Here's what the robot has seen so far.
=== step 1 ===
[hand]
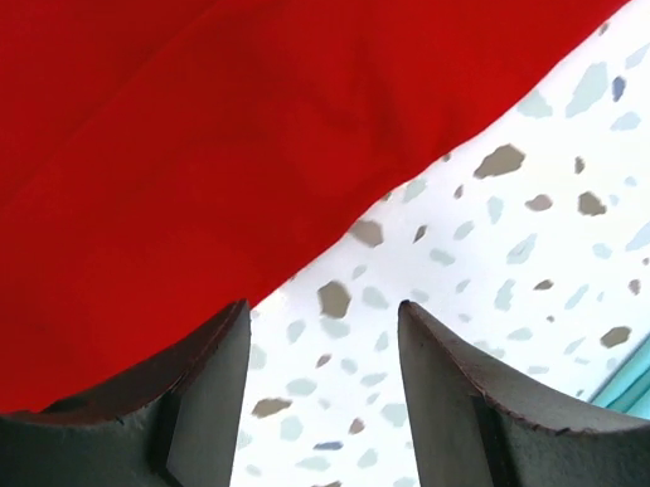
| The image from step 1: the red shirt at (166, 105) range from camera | 19.1 cm. |
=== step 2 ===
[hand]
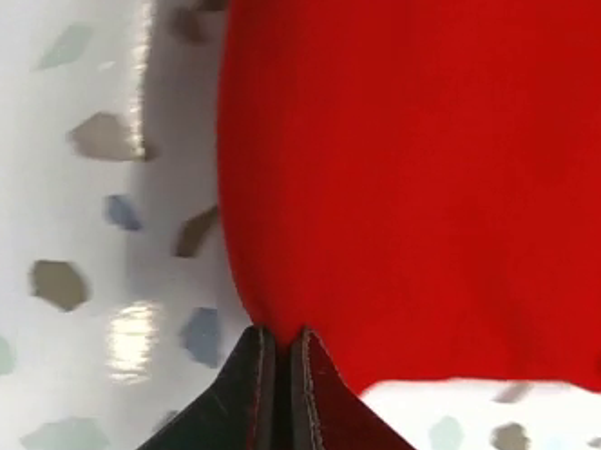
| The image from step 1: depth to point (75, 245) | 20.5 cm. |
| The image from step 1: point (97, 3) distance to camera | 17.4 cm. |
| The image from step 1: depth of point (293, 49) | 18.9 cm. |
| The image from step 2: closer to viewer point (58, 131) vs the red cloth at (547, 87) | Point (58, 131). |
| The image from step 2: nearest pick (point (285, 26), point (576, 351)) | Point (285, 26). |
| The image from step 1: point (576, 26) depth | 21.0 cm. |
